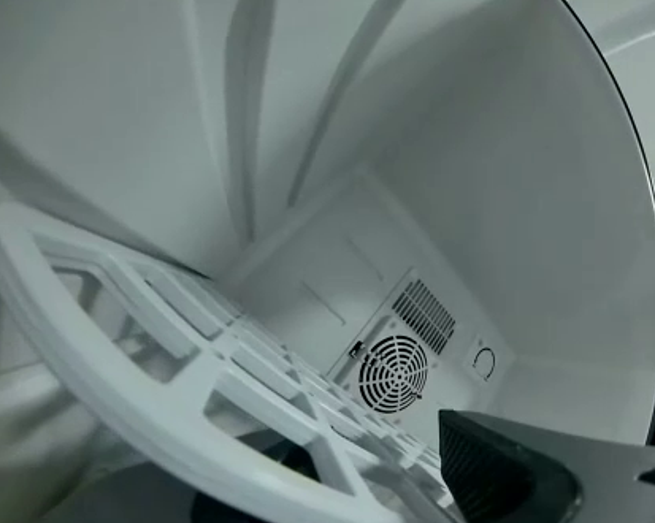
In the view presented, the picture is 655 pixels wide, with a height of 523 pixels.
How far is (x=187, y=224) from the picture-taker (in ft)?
0.252

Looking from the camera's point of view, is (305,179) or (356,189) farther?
(356,189)

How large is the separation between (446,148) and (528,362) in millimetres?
303

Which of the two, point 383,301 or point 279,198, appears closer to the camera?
point 279,198

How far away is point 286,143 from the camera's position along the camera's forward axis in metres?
0.087

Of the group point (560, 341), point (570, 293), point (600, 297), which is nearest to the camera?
point (600, 297)

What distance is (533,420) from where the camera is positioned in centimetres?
17.5

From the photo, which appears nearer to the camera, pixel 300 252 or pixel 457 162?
pixel 457 162

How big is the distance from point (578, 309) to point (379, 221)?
8.59 inches

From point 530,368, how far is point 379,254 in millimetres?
267

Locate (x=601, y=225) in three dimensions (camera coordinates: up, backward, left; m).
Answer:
(0.033, -0.096, -0.180)

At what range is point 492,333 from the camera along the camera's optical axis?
0.260 m

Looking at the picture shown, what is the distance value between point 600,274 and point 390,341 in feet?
0.645

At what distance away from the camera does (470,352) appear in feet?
0.807

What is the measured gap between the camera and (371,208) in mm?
233

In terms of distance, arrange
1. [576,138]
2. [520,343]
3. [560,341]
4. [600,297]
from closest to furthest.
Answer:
[576,138] → [600,297] → [560,341] → [520,343]

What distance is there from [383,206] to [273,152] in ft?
0.553

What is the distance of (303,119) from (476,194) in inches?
6.06

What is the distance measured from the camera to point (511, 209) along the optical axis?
0.150 meters

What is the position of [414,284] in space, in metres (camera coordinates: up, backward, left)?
(-0.023, -0.236, -0.091)

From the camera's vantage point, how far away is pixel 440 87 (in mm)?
127

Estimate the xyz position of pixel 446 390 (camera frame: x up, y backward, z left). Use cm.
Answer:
(-15.2, -22.9, -13.5)

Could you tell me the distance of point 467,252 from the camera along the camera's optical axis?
0.716ft
